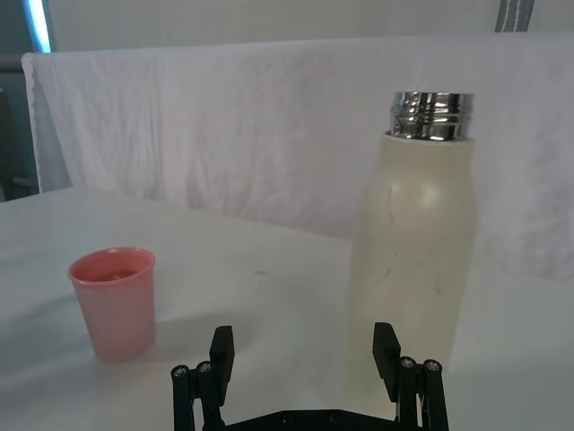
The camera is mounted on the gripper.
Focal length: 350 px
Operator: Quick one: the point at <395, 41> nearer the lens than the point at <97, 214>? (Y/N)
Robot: Y
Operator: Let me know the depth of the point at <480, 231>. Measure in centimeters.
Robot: approx. 53.1 centimeters
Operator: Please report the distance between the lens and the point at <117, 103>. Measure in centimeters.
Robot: approx. 78.7 centimeters
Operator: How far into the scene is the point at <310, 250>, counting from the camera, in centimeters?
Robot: approx. 53.9 centimeters
